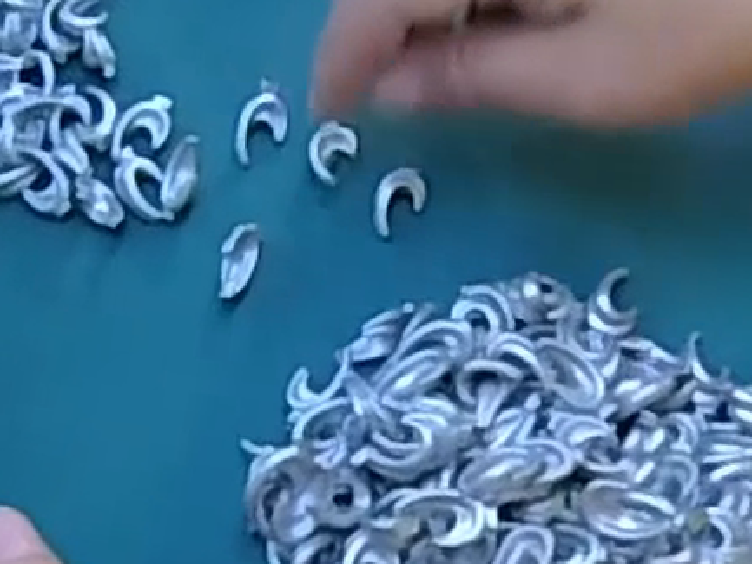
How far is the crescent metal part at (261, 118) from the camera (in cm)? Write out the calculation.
Opposite edges: (284, 98), (236, 161)
True size ~ 2.1 cm
Size in pixels = sqrt((284 - 236)**2 + (161 - 98)**2) = 79 px
Focal length ~ 1350 px
Depth = focal length * true size / size in pixels = 1350 * 2.1 / 79 = 35.9 cm
